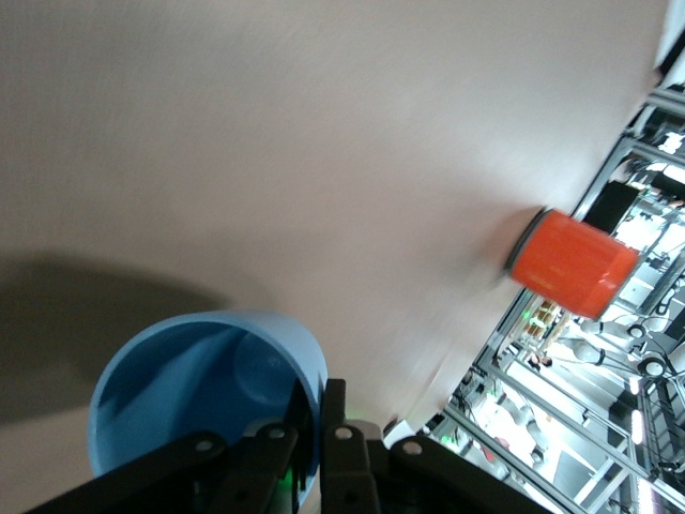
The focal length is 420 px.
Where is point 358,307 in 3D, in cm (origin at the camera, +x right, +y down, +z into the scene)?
(1.1, 4.2, 37.8)

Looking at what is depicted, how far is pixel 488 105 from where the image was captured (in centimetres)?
36.4

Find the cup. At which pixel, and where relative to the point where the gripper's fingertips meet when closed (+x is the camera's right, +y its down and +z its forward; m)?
(193, 386), offset (-0.060, -0.005, 0.027)

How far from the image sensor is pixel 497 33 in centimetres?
30.8

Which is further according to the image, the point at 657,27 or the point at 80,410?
the point at 657,27

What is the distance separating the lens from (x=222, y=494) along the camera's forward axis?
0.088 m

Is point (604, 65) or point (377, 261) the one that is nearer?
point (377, 261)

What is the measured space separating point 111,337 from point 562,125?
25.07 inches

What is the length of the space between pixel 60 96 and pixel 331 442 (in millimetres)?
129

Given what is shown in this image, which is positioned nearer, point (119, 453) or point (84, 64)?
point (84, 64)

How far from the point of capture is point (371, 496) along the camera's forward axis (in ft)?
0.289

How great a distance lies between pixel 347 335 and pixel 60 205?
288 millimetres

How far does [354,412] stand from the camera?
0.553 metres

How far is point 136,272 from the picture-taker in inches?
6.90

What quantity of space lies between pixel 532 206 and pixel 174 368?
705mm

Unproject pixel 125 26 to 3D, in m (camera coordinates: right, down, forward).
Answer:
(-0.067, -0.072, 0.126)

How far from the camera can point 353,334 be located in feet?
1.327

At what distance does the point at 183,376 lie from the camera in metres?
0.184
